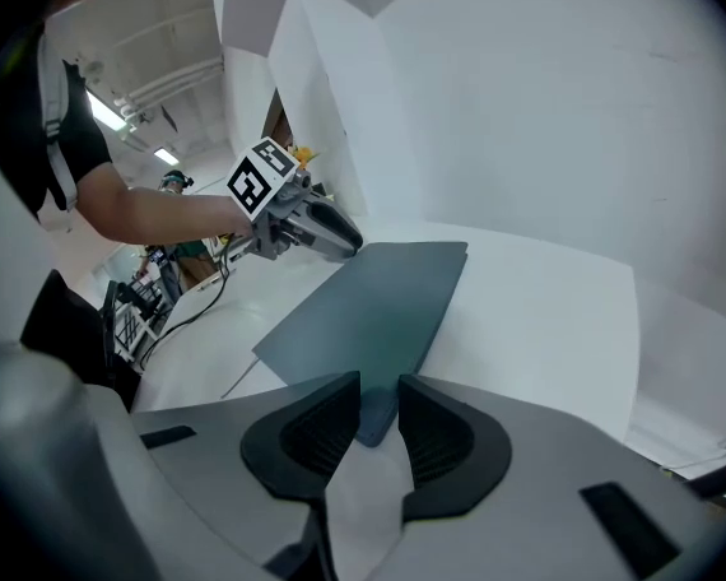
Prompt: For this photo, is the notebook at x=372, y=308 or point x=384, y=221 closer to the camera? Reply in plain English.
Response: The closer one is the notebook at x=372, y=308.

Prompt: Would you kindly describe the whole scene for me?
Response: A white table stands against pale walls, with a flat, dark grey-green object lying on it. A gripper in the foreground is at the object's near corner, while a person on the left holds another device with black-and-white square markers at its far end. Another person and some equipment can be seen in the background under ceiling lights.

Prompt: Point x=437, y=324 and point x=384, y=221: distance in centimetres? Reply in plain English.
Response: My estimate is 32.1 centimetres.

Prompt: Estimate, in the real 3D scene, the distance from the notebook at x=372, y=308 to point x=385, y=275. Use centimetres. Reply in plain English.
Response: The distance is about 4.7 centimetres.

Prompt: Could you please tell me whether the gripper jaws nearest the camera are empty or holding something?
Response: They are holding the near corner of the flat grey-green object.

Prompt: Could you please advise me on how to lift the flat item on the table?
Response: Please grip it gently at opposite ends and keep it level as you lift it.

